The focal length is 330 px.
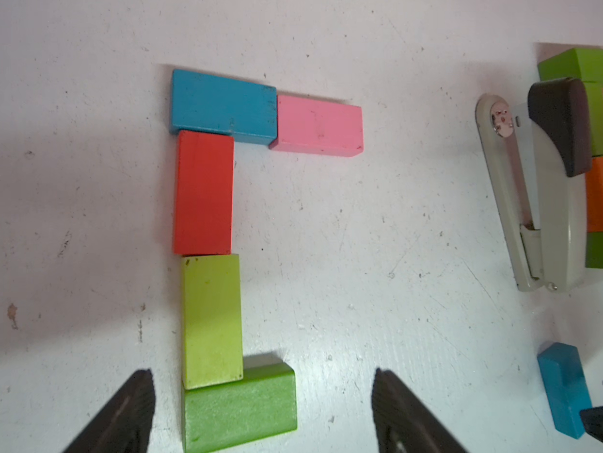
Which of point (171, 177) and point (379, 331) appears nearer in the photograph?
point (171, 177)

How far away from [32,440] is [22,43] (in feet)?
0.562

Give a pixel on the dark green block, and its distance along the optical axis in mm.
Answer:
(239, 412), 166 mm

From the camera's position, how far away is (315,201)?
0.207m

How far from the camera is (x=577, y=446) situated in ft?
1.024

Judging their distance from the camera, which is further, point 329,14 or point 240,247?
point 329,14

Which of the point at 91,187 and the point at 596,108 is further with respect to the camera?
the point at 596,108

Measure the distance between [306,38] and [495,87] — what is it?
0.182 meters

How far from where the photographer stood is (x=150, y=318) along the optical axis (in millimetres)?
159

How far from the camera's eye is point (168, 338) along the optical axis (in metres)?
0.163

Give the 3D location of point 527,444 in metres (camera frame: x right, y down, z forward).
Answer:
(0.170, 0.154, 0.284)

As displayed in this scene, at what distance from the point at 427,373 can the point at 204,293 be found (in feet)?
0.551

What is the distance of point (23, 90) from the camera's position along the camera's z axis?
135 mm

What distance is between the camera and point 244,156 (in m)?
0.186

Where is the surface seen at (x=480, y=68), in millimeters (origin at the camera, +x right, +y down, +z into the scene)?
(147, -124, 286)

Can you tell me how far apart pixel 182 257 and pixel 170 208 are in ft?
0.088

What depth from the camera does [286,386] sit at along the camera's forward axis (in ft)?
0.585

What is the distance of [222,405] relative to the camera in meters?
0.163
